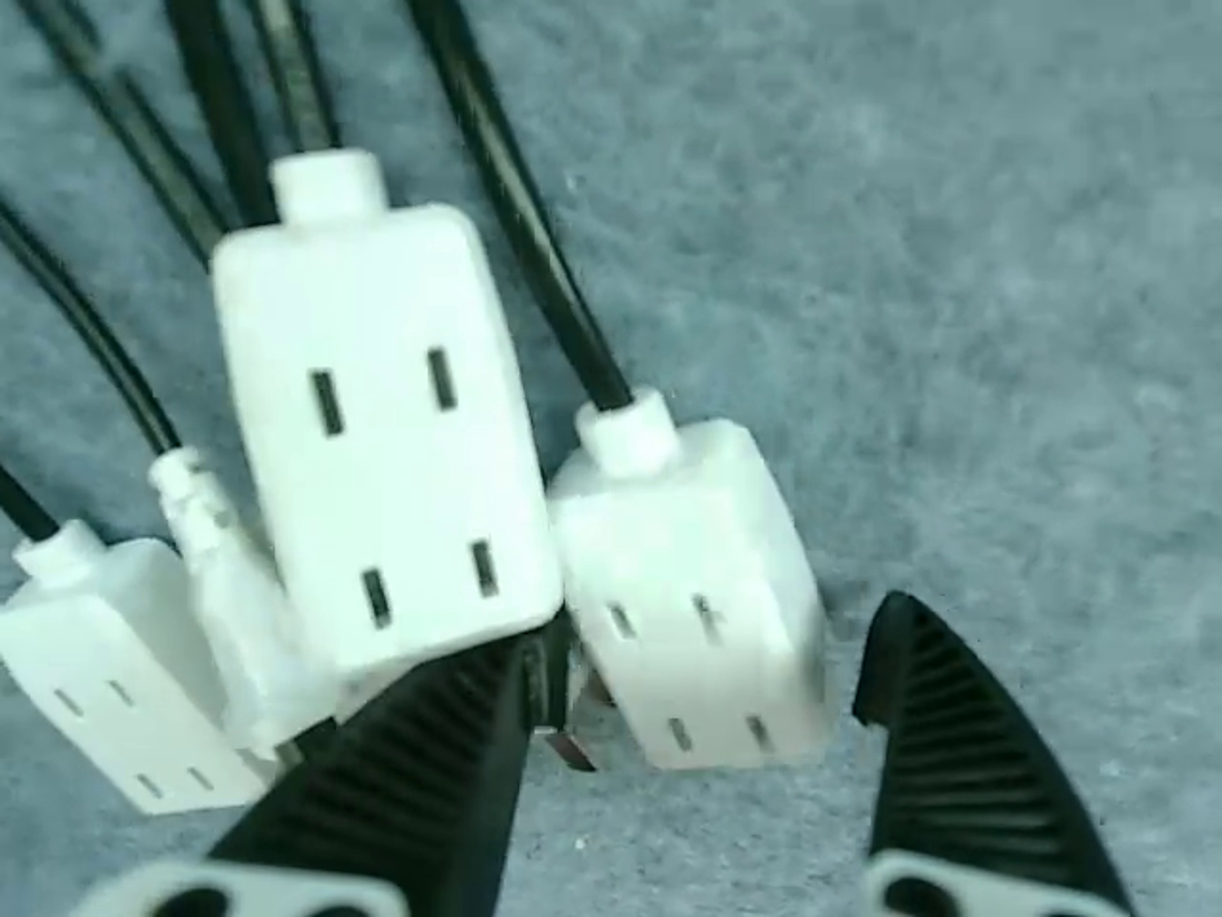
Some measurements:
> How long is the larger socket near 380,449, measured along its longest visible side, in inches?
2.3 inches
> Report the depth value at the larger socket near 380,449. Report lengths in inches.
3.8 inches
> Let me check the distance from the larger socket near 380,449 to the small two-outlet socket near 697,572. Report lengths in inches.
1.6 inches
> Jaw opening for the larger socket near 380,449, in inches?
1.2 inches
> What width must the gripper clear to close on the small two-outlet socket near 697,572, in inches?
1.3 inches
